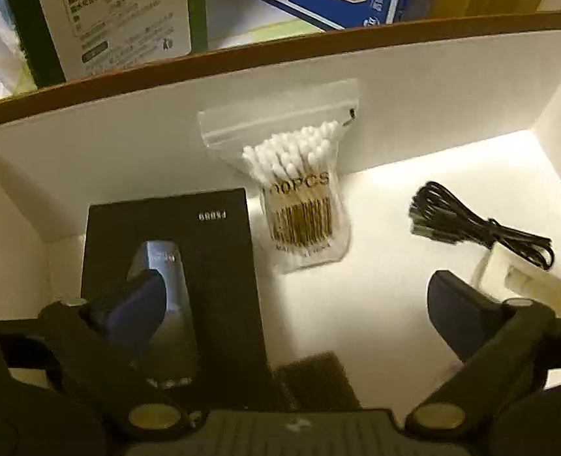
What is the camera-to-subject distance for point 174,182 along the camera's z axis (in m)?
0.239

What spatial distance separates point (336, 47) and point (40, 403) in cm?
17.6

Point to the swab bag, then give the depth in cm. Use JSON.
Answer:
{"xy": [301, 196], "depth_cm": 22.6}

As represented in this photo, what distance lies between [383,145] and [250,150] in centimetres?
9.2

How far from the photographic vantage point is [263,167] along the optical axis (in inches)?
8.58

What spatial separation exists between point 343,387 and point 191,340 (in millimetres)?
77

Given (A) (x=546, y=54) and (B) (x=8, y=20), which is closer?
(B) (x=8, y=20)

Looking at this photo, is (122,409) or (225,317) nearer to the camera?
(122,409)

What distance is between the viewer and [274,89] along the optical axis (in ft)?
0.670

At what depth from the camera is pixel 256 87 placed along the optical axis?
19.9 centimetres

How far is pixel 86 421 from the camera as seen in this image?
61mm

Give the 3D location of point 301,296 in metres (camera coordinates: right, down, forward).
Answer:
(0.011, 0.037, 0.260)

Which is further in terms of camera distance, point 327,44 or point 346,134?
point 346,134

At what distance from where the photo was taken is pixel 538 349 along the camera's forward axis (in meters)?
0.081

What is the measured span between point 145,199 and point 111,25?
9.9 cm

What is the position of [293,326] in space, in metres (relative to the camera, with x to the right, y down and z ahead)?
(0.006, 0.052, 0.252)

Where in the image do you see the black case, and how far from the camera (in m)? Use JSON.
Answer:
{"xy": [174, 261], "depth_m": 0.210}

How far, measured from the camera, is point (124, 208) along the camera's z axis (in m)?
0.226

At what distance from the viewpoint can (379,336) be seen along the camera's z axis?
25.1 centimetres
